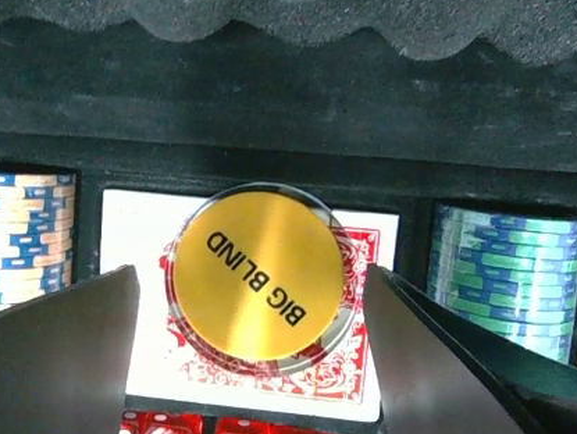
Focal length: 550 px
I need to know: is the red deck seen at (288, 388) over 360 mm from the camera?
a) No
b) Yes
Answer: a) No
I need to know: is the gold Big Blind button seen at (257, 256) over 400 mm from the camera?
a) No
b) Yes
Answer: a) No
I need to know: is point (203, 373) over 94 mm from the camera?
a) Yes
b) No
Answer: a) Yes
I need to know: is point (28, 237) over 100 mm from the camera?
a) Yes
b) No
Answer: a) Yes
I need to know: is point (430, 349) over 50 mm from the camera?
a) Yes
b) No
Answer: a) Yes
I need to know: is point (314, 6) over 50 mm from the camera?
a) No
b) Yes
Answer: b) Yes
